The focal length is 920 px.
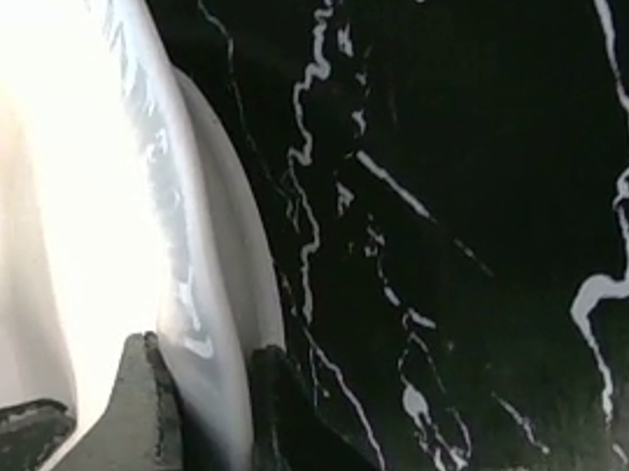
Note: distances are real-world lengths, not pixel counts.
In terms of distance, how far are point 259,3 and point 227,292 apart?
0.072m

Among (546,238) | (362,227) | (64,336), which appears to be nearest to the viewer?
(546,238)

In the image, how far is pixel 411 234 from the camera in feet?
0.536

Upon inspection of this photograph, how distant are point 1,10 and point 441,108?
0.100 metres

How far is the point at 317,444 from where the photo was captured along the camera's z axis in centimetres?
9.8

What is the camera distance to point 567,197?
13.9cm

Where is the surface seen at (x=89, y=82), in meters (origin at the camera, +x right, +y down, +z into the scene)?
(-0.046, -0.031, 0.184)

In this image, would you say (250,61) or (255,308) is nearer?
(255,308)

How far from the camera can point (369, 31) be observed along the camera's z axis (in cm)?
15.3

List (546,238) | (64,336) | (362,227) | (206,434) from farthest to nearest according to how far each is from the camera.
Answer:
(64,336) → (362,227) → (546,238) → (206,434)

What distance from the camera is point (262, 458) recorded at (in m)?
0.101

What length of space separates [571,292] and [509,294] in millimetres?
12

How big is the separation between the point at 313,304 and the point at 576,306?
5.9 cm

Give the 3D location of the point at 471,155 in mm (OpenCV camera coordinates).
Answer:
(25, -13, 148)

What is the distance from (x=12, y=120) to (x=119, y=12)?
0.103 metres

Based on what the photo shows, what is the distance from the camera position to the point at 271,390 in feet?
0.375

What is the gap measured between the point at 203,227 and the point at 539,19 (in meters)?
0.057

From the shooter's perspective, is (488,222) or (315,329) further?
(315,329)

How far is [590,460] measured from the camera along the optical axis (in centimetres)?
15.4

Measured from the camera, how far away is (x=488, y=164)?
0.147 m

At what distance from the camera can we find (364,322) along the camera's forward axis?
180 millimetres

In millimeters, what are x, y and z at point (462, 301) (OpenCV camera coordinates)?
(25, 11, 161)

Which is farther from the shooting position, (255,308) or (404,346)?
(404,346)
